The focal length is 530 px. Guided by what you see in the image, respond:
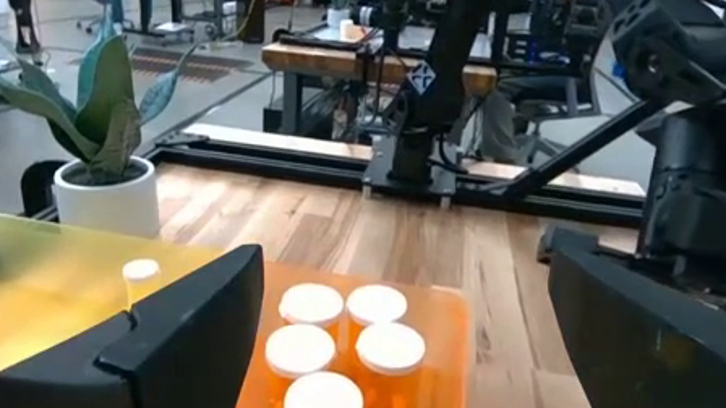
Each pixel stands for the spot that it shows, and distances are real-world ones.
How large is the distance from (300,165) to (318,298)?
1.322 ft

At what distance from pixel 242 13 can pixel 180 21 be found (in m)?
0.61

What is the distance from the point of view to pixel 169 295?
81 millimetres

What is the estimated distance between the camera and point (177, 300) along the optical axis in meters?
0.08

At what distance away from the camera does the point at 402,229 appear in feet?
2.15

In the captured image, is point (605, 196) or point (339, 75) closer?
point (605, 196)

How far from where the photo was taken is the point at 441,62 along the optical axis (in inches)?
25.18

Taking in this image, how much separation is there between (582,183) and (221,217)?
20.47 inches

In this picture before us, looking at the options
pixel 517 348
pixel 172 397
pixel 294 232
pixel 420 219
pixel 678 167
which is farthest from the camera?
pixel 420 219

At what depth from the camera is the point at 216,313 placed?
8.1cm

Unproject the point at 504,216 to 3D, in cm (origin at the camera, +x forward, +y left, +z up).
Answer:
(71.0, -19.2, -1.6)

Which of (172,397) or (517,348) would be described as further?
(517,348)

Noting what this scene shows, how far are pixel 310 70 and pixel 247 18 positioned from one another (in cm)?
347.0

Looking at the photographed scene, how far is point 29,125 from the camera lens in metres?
3.27

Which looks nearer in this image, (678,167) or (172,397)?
(172,397)

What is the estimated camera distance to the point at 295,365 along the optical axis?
33.6cm

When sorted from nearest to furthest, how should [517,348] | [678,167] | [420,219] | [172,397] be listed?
[172,397] → [678,167] → [517,348] → [420,219]

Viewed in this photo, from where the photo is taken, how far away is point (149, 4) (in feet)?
15.96

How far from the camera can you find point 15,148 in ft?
9.62

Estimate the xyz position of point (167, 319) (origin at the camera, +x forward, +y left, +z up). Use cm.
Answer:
(7.3, 2.7, -1.6)

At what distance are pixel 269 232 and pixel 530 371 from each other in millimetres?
325

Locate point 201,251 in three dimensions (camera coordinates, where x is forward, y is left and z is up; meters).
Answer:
(0.445, 0.135, -0.040)

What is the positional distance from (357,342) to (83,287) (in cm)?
28.2
